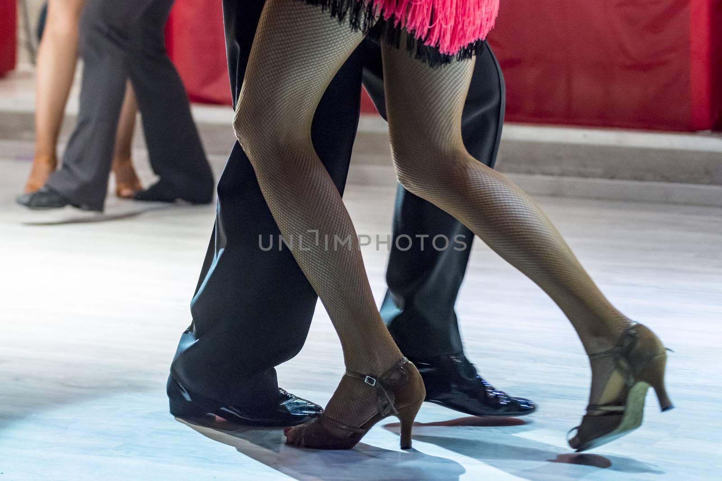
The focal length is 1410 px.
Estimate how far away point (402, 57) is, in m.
2.31
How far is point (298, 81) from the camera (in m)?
2.21
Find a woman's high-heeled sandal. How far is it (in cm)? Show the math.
Pixel: (389, 401)
Edges: (288, 443), (422, 383)
Span in pixels = sqrt((422 - 288)**2 + (443 - 383)**2) = 147 px
True span ~ 24.2 cm
Depth = focal length * true span / span in pixels = 1410 * 24.2 / 147 = 232.1 cm
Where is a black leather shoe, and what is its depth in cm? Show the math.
Pixel: (242, 414)
Edges: (169, 401), (318, 414)
Span in pixels = sqrt((318 - 169)**2 + (414 - 401)**2) = 150 px
True span ~ 26.7 cm
Depth = focal length * true span / span in pixels = 1410 * 26.7 / 150 = 251.0 cm
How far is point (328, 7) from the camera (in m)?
2.15
